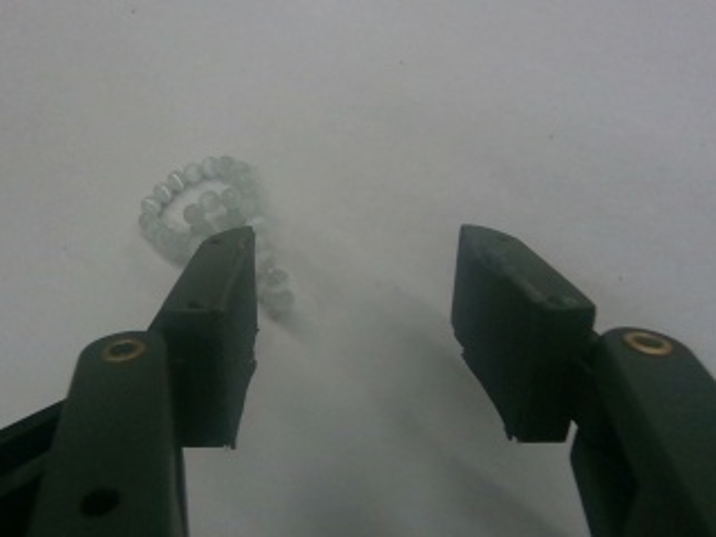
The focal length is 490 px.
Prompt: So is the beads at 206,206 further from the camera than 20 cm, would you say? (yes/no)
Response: No

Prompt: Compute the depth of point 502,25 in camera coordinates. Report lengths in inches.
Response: Around 6.6 in

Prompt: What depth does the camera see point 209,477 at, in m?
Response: Around 0.112 m

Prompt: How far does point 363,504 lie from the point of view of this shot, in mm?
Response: Around 108 mm

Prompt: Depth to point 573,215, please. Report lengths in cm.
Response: Around 13.6 cm

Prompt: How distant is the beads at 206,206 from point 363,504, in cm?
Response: Around 8.5 cm

